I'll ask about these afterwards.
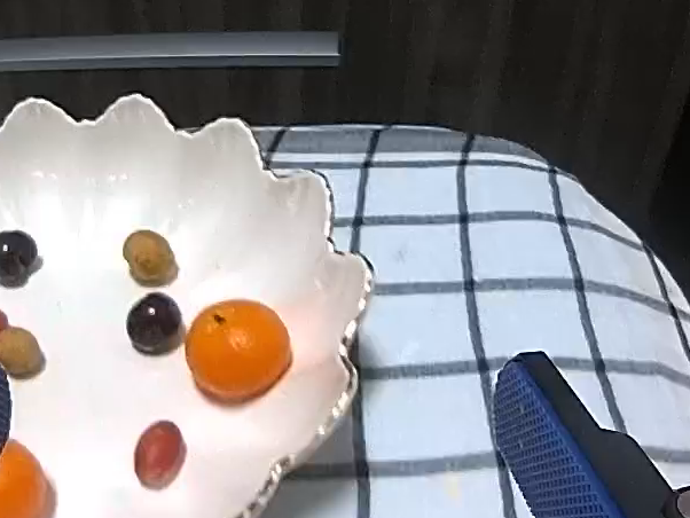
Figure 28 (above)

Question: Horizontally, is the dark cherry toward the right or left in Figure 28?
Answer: left

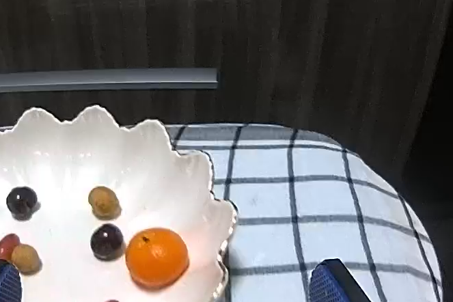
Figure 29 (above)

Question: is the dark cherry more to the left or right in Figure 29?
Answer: left

